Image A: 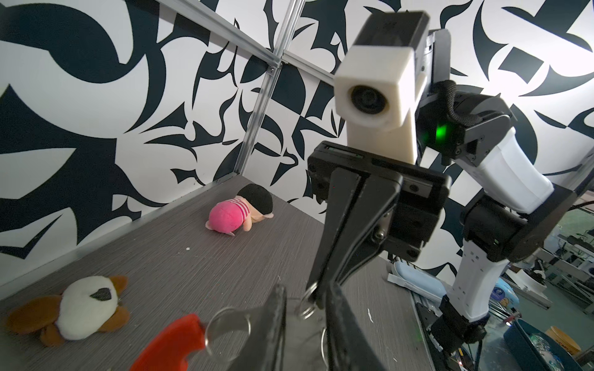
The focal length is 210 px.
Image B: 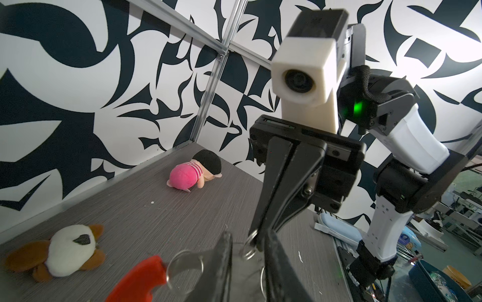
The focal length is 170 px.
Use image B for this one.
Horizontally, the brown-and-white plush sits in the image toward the left.
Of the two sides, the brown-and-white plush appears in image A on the left.
